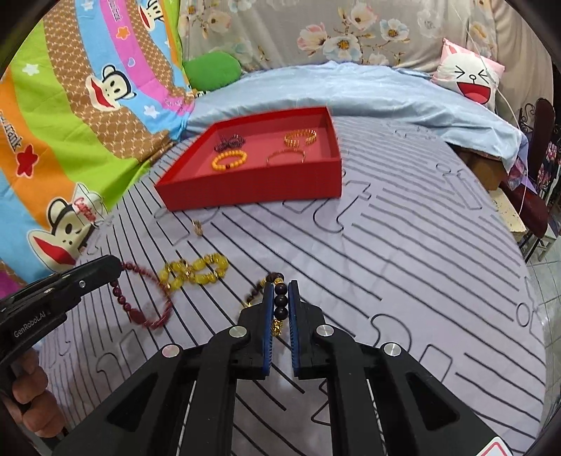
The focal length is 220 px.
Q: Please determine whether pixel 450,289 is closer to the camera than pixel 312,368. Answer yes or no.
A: no
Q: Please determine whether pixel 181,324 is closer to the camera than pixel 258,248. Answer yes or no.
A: yes
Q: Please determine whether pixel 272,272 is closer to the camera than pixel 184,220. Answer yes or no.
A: yes
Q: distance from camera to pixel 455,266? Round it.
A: 16 cm
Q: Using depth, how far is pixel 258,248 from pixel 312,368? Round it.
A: 16 cm
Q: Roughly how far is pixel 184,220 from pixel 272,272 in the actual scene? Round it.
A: 15 cm
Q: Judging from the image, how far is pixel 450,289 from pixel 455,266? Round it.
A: 3 cm
